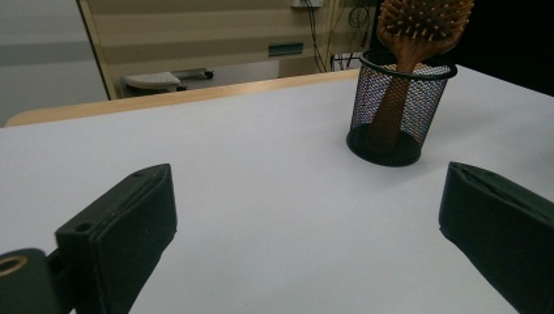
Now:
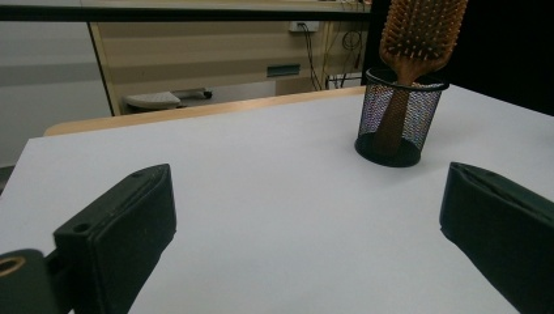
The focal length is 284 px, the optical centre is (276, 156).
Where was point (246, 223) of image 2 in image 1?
[209, 235]
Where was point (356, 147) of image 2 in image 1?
[347, 142]
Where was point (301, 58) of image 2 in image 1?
[304, 36]
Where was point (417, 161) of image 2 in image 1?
[416, 159]
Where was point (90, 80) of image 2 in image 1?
[83, 60]
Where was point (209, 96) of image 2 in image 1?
[211, 76]
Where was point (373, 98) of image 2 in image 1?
[366, 87]
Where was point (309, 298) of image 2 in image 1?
out of view
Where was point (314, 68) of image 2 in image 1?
[318, 47]
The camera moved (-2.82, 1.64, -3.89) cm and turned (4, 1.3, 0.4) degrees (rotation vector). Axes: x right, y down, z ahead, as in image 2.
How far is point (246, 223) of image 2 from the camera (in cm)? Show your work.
Match in image 1: (209, 235)
Lens distortion: small
Without the rotation = (209, 235) rotated by (-4, -1.3, -0.4) degrees = (201, 258)
Shift in x = 201 − 246 = -45 px
Pixels from centre = 201 − 276 = -75 px
Depth = (focal length × move right − pixels from centre × move ahead) / shift = (284 × (-2.82) − (-75) × (-3.89)) / (-45) = (-800.88 − 291.75) / (-45) = -1092.63 / (-45) = 24.3 cm
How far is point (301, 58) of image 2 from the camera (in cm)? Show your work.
Match in image 1: (304, 36)
Lens distortion: small
Without the rotation = (304, 36) rotated by (-4, -1.3, -0.4) degrees = (296, 59)
Shift in x = 296 − 301 = -5 px, too small to triangulate
Depth ≈ 162.4 cm
